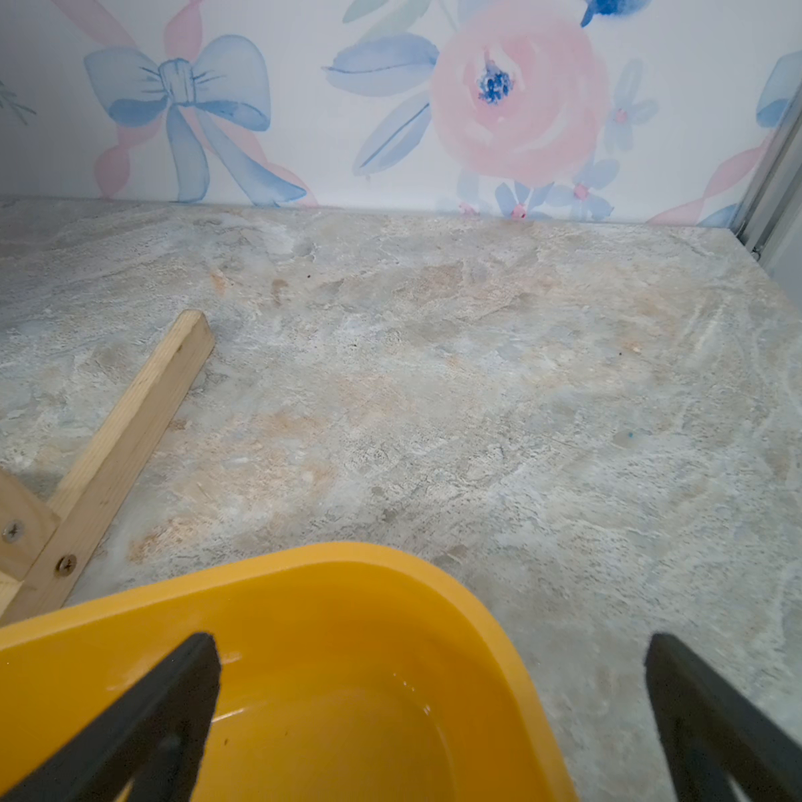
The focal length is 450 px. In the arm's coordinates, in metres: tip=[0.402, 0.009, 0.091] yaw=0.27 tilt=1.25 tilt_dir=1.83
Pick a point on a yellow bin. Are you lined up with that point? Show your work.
Yellow bin: pixel (379, 697)
Spot straight below the gripper: (431, 740)
Error right in the picture ≈ -0.018 m
Error up in the picture ≈ 0.011 m
Picture right, in the arm's axes = (cos(yaw), sin(yaw)) = (cos(0.27), sin(0.27)) = (0.964, 0.267)
Picture up, in the arm's axes = (-sin(yaw), cos(yaw)) = (-0.267, 0.964)
Move = error right · picture right + error up · picture up = -0.018 · (0.964, 0.267) + 0.011 · (-0.267, 0.964) = (-0.020, 0.006) m
Goal = tip + move = (0.402, 0.009) + (-0.020, 0.006) = (0.382, 0.015) m
Distance to move = √((-0.020)² + 0.006²) = 0.021 m
Lined up (within 0.02 m)? 0.021 ≥ 0.02, so no
